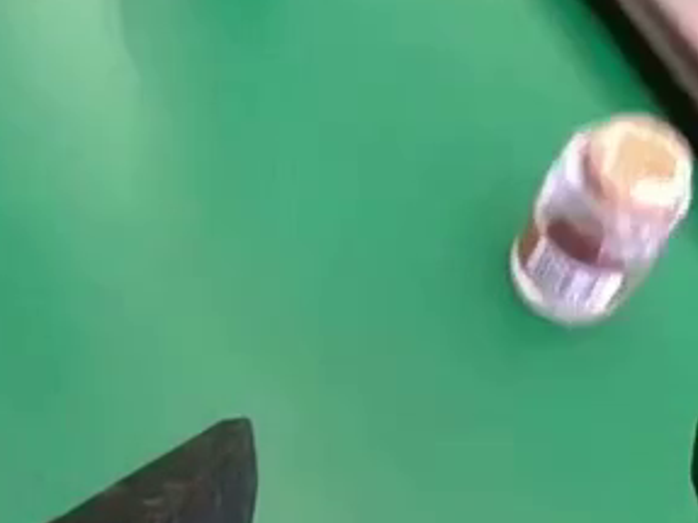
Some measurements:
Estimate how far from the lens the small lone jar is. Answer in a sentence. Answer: It's 22.0 cm away.
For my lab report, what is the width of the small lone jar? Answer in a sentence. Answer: That'd be about 3.9 cm.
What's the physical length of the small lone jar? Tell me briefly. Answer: Estimated 6.8 cm.
